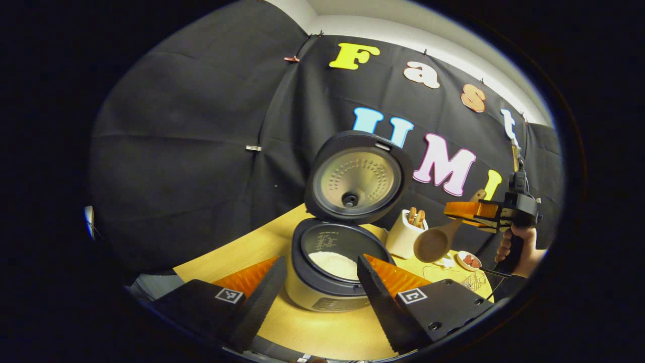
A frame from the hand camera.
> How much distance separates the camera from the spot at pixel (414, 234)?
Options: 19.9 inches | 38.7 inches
19.9 inches
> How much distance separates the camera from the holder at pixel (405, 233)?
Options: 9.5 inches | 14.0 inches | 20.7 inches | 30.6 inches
20.7 inches
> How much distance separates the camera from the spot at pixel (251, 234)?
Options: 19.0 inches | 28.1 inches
19.0 inches
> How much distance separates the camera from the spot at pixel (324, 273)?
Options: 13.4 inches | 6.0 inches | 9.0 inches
9.0 inches
